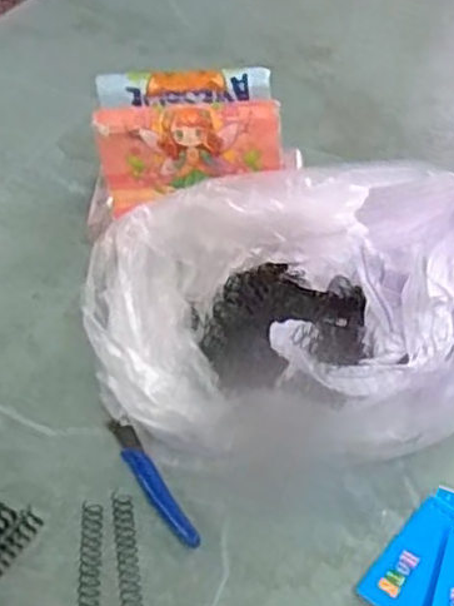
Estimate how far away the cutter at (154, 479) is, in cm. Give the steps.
Edges: (112, 419), (192, 549)
Physical size parallel to the image plane ≈ 10.1 cm
Size in pixels = sqrt((192 - 112)^2 + (549 - 419)^2) = 153 px
Focal length ≈ 820 px
Distance = focal length * physical size / size in pixels = 820 * 10.1 / 153 = 54.1 cm
